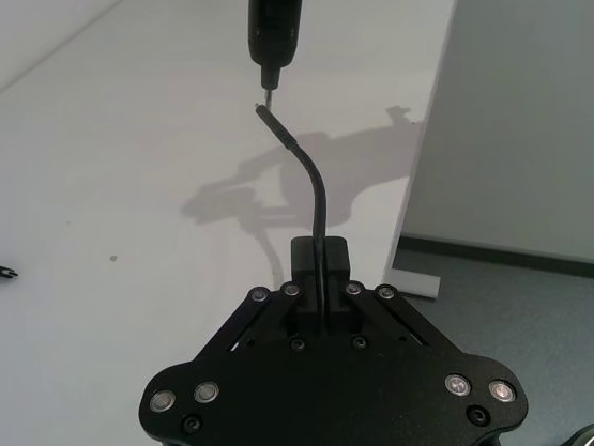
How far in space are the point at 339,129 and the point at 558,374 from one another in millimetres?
1094

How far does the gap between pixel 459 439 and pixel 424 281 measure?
4.268 feet

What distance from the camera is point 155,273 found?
283mm

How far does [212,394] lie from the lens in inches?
4.16

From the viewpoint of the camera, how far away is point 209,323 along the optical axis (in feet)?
0.823

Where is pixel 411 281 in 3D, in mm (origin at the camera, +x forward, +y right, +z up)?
(1339, 366, -188)

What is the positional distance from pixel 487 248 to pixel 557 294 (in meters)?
0.236

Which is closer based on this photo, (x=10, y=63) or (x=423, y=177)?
(x=10, y=63)

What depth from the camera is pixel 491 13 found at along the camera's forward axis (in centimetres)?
77.5

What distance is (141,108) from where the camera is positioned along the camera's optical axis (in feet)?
1.403

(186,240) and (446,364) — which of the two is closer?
(446,364)

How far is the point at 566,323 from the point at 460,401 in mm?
1323

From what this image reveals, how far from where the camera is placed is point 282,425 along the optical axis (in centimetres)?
9.7

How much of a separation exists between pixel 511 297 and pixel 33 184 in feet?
4.162

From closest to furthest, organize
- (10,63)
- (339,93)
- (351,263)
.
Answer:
(351,263) → (339,93) → (10,63)

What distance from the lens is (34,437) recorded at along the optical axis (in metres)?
0.222

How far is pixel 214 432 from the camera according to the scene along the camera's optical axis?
3.78 inches

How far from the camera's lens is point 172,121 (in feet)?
1.322

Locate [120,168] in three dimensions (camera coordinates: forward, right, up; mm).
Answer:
(367, -153, 47)

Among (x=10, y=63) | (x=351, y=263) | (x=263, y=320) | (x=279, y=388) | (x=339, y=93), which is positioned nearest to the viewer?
(x=279, y=388)

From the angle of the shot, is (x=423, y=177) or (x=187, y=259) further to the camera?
(x=423, y=177)

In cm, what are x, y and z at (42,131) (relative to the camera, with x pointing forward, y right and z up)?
(43.2, -26.0, 9.4)

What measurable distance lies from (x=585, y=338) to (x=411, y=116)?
1.140 m
